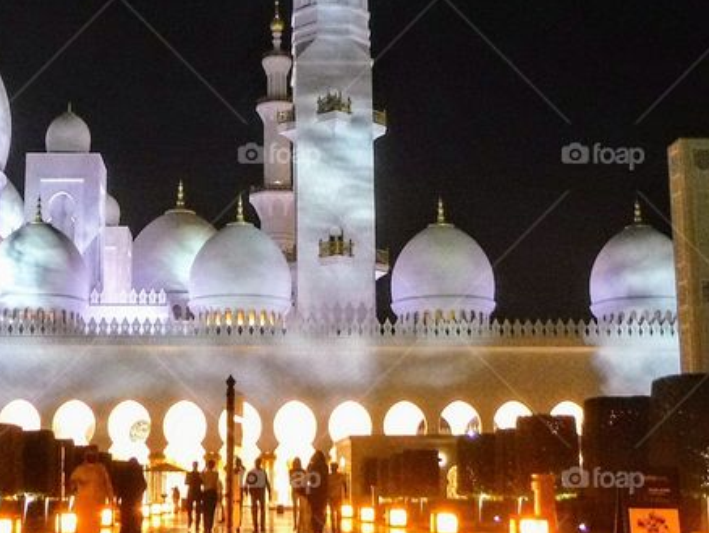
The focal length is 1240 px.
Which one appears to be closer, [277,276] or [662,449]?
[662,449]

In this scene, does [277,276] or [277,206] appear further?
[277,206]

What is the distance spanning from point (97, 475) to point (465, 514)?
33.3 ft

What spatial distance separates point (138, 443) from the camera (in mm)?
28992

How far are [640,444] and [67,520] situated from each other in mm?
7981

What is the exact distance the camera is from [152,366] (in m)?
28.5

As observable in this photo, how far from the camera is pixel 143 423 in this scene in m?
28.8

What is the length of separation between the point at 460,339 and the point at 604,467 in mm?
13387

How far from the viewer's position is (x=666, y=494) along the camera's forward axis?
10.7m

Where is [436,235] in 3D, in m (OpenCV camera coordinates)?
(2.15, -0.82, 33.49)

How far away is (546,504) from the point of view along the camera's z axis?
51.7 feet

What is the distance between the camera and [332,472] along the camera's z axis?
17.2 m

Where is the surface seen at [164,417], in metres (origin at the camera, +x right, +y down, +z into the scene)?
(-4.37, 3.45, 28.26)

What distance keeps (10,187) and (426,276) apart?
47.6ft

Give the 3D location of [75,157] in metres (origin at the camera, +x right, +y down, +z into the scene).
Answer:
(-8.25, -3.21, 36.14)

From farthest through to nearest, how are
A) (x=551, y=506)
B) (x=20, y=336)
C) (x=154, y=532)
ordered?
1. (x=20, y=336)
2. (x=154, y=532)
3. (x=551, y=506)

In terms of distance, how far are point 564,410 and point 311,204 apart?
25.7 feet

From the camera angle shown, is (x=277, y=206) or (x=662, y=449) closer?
(x=662, y=449)

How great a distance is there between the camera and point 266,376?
28847 mm

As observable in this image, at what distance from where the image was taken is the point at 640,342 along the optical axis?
99.3 feet

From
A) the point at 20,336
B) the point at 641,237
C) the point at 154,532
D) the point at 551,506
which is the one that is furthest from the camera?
the point at 641,237

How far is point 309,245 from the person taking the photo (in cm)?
3083

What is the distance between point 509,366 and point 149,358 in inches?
333
